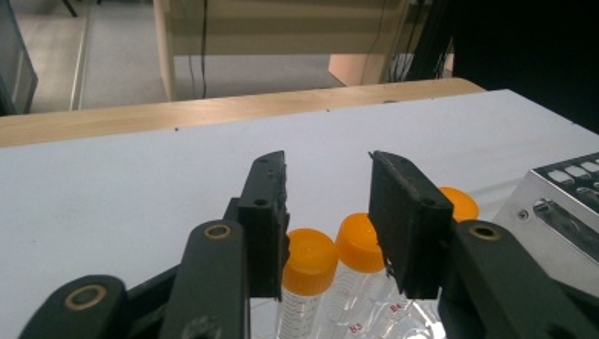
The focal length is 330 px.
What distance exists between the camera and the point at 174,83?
5.129 ft

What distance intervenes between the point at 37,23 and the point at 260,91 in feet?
6.284

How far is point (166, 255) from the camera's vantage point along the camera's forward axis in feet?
0.785

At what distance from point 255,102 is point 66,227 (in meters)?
0.299

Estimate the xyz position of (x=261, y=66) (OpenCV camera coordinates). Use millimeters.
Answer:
(-262, -714, 2315)

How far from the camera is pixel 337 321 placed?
0.141 m

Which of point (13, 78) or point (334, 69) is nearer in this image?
point (13, 78)

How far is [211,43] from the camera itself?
57.26 inches

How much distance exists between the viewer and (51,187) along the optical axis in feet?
0.898

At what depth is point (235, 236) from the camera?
70 mm

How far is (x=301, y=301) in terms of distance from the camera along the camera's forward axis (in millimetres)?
96

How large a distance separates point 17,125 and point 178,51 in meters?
1.172

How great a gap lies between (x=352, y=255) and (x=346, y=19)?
169.8 centimetres

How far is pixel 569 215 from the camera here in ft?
0.806

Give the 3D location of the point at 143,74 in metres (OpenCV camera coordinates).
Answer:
(-0.960, -0.586, 2.030)

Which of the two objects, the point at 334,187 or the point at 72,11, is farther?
the point at 72,11

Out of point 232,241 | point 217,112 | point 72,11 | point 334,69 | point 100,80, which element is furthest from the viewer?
point 72,11
